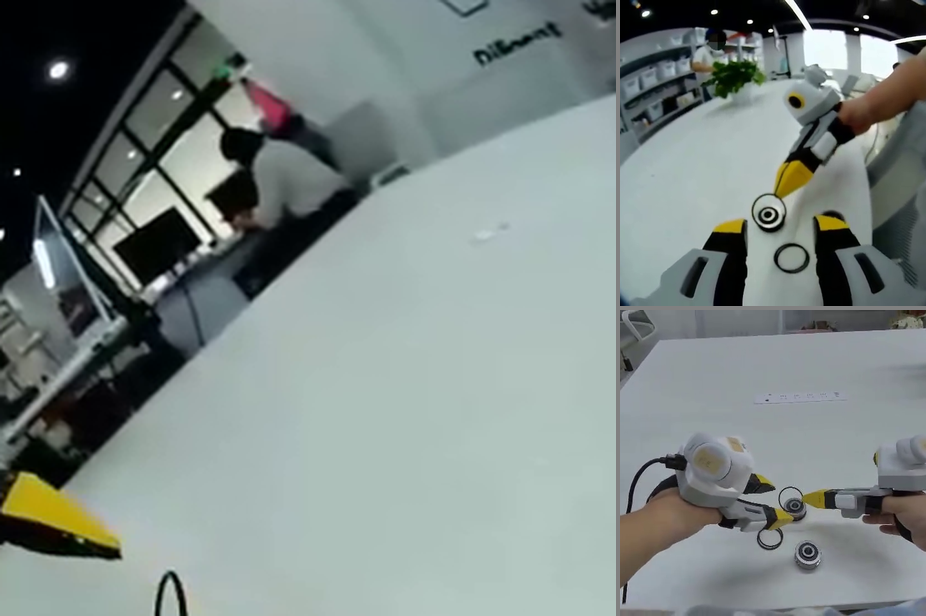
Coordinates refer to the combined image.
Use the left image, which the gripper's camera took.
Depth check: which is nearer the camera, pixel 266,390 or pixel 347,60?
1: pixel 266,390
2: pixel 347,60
1
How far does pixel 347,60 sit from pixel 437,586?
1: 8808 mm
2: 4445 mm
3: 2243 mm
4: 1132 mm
3
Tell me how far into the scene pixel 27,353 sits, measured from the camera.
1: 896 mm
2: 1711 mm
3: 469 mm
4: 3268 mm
4
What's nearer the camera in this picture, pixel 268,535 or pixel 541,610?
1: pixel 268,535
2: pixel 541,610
2
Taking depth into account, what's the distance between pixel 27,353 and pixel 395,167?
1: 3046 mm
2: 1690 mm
1
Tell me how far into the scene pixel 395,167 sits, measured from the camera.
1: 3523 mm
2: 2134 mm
2
